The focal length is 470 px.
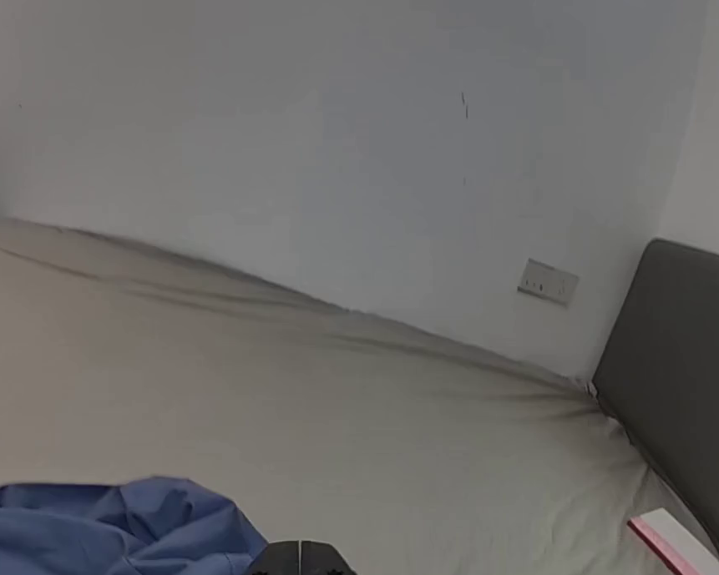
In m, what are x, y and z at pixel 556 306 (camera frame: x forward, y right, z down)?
(1.353, 0.593, 0.046)

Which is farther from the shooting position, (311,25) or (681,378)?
(311,25)

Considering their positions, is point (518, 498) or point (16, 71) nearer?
point (518, 498)

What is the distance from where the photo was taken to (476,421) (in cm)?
89.5

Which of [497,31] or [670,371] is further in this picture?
[497,31]

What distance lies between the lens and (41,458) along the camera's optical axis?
0.43 m

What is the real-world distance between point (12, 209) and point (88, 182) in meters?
0.34

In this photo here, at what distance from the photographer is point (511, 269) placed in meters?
1.33

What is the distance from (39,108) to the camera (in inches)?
48.91

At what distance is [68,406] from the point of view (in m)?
0.54

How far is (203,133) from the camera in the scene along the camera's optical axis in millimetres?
1268

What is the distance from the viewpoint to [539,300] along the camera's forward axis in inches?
53.18

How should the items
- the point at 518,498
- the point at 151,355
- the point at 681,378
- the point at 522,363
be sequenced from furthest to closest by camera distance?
the point at 522,363 → the point at 681,378 → the point at 151,355 → the point at 518,498

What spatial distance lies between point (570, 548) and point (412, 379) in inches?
19.73

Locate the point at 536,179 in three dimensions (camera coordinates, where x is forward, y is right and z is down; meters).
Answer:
(1.278, 0.503, -0.311)

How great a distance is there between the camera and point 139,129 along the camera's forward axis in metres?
1.26

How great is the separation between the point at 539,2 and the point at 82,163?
144.7cm

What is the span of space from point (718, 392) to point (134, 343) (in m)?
1.17

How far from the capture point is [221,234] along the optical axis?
133.2 centimetres

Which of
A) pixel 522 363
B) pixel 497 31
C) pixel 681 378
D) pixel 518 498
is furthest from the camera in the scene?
pixel 522 363

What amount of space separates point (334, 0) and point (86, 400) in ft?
3.88

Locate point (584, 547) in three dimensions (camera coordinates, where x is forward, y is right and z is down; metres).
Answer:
(0.579, 0.343, 0.367)

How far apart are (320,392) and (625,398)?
0.86 meters
